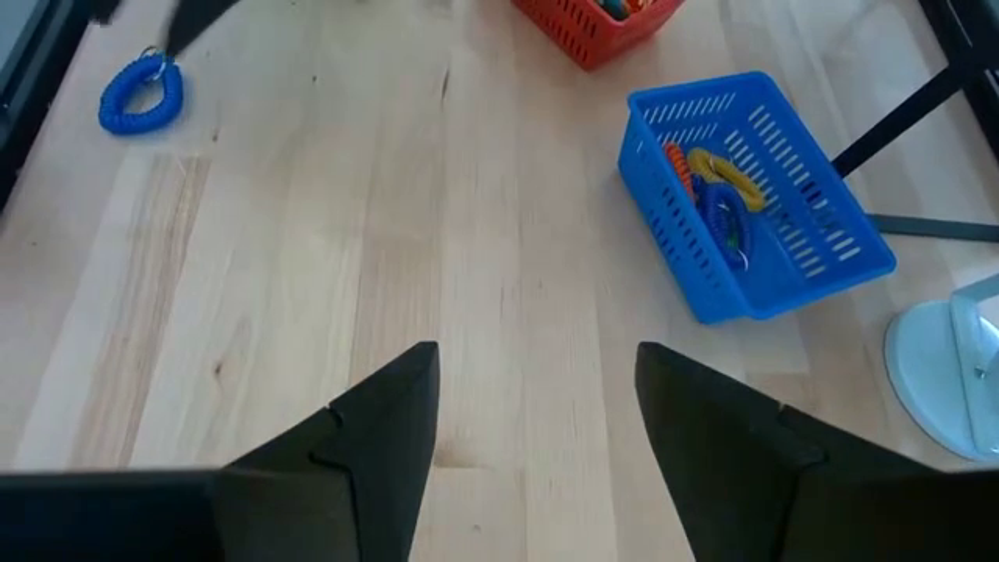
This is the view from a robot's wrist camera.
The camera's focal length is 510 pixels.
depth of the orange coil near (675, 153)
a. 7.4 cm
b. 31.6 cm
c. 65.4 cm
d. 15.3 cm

b

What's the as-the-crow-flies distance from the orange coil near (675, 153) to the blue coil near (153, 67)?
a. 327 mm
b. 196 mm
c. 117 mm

a

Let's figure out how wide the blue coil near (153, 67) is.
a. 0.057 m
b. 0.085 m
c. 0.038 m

a

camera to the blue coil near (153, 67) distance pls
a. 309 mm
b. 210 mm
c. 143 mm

a

